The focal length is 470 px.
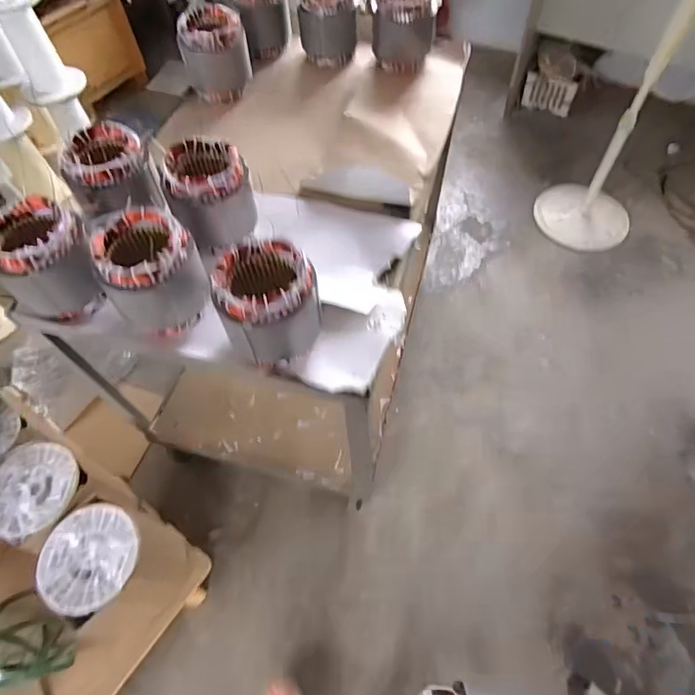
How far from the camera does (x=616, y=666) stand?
123.7 cm

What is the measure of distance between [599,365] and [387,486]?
94.2cm

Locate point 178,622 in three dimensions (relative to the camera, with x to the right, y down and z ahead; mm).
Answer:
(-471, 766, 1308)

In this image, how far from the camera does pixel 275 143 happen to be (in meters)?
1.110

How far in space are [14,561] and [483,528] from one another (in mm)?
1375

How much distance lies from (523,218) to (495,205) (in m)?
0.150

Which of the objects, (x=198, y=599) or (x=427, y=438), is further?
(x=427, y=438)

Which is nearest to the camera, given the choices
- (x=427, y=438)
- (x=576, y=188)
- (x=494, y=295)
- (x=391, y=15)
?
(x=391, y=15)

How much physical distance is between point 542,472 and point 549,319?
665 millimetres

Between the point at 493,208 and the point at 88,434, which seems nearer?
the point at 88,434

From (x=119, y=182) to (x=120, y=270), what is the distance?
0.804ft

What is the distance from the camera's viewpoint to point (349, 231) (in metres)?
0.927

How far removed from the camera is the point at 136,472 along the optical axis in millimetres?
1540

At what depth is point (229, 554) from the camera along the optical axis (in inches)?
56.37

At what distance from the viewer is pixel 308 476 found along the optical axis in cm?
133.8

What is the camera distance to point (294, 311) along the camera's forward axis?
0.680 metres

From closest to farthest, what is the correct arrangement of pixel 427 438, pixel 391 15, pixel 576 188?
pixel 391 15 → pixel 427 438 → pixel 576 188

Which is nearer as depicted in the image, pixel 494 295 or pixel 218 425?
pixel 218 425

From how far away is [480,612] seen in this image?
50.93 inches

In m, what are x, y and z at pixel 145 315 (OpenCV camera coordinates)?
(-0.336, -0.053, 0.783)

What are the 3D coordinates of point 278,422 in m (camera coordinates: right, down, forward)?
(-0.211, 0.229, 1.437)

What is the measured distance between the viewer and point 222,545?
1437 millimetres

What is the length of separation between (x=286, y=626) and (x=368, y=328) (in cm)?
97.4
